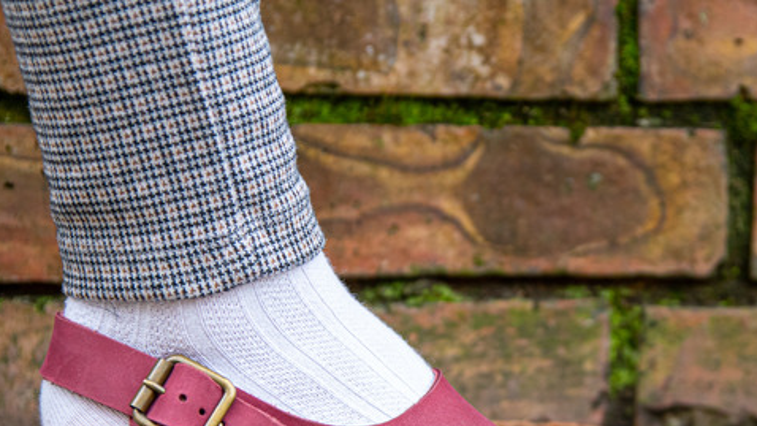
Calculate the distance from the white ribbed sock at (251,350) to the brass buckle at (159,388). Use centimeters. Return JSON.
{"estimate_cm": 3.5}

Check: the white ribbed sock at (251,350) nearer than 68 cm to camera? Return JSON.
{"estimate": true}

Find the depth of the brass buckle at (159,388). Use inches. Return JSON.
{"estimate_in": 16.9}

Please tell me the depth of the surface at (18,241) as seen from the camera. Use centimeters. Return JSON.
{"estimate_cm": 58.5}

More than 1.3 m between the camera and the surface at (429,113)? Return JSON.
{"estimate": false}

